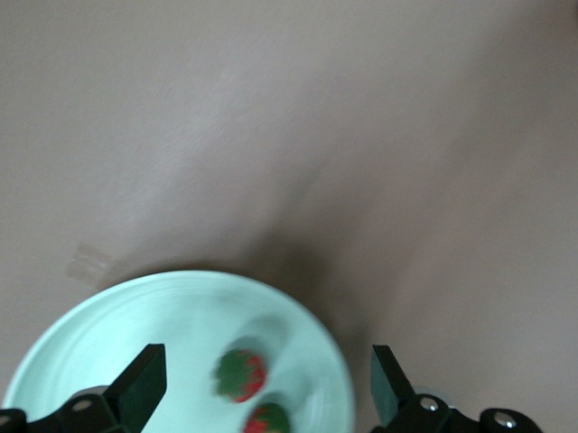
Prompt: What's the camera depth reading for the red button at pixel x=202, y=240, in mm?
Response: Red button not found.

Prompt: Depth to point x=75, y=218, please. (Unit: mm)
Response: 203 mm.

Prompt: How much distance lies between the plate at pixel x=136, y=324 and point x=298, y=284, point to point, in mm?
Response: 101 mm.

